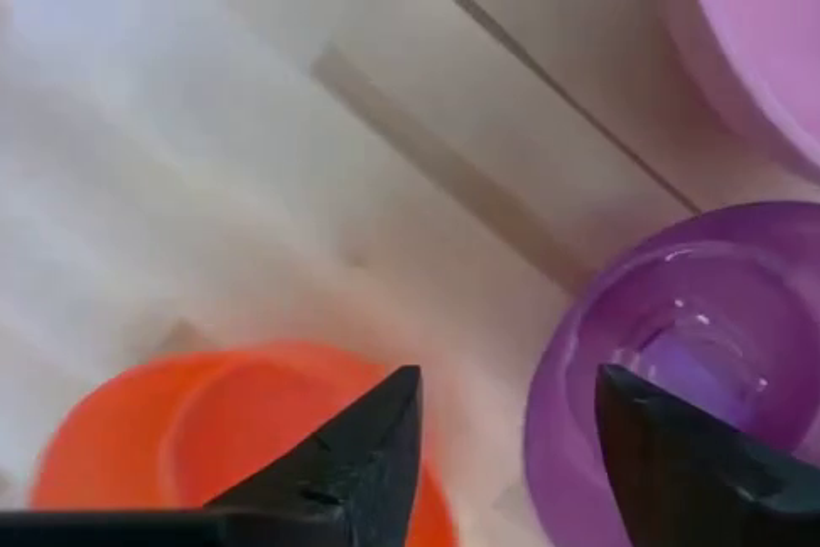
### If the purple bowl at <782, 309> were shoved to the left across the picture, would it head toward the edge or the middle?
The middle.

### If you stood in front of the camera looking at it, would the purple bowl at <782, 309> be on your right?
No.

